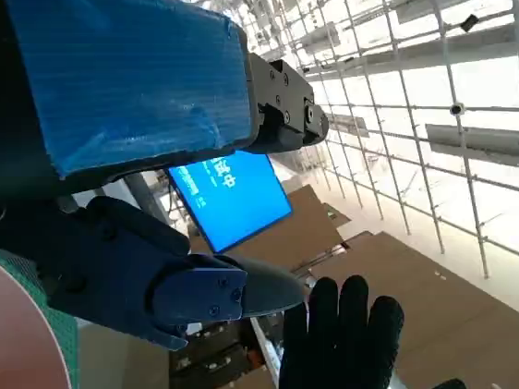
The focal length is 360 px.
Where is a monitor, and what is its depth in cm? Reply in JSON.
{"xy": [234, 196], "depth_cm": 128.5}
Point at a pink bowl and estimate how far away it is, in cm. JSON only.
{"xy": [14, 370], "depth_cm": 28.3}
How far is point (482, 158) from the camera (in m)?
2.74
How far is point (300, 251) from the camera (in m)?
3.42
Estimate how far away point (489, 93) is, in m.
2.45
